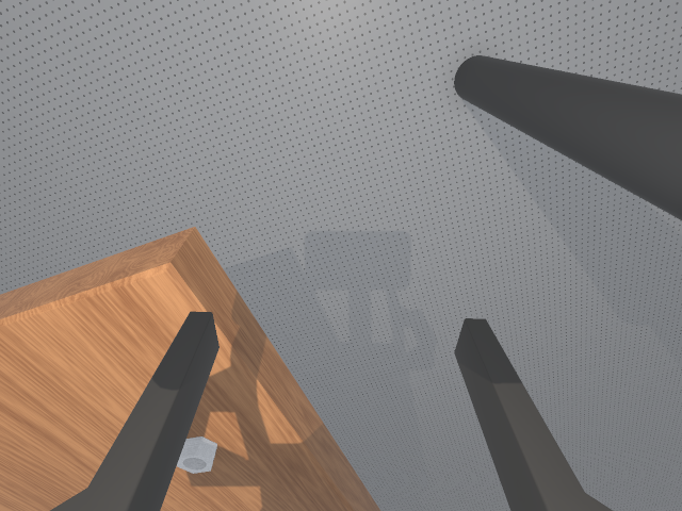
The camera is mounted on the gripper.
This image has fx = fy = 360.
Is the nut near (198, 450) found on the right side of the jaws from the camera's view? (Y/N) N.
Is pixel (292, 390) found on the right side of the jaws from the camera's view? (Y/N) N.
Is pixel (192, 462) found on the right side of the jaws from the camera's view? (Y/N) N.
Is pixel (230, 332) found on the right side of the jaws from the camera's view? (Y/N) N.
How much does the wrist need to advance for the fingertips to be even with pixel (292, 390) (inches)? Close to 2.0 inches.
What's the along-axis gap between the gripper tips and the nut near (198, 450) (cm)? Approximately 2.4 centimetres.
